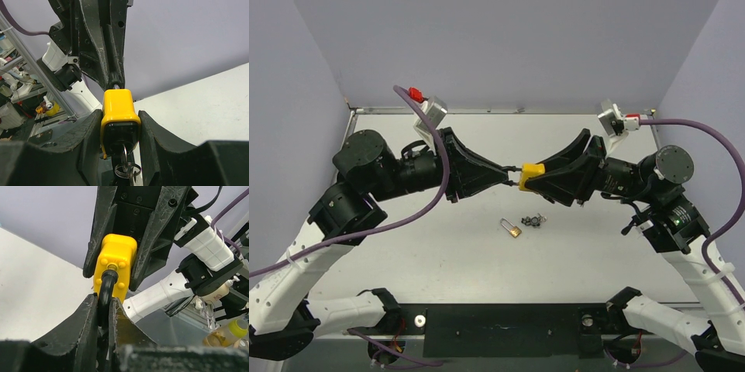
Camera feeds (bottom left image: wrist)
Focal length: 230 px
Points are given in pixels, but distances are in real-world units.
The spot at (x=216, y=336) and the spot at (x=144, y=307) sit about 19.1 in from each other.
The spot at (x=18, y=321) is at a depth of 24.3 in.
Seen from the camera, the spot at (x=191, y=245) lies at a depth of 15.8 in.
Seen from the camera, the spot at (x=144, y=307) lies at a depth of 22.8 in.
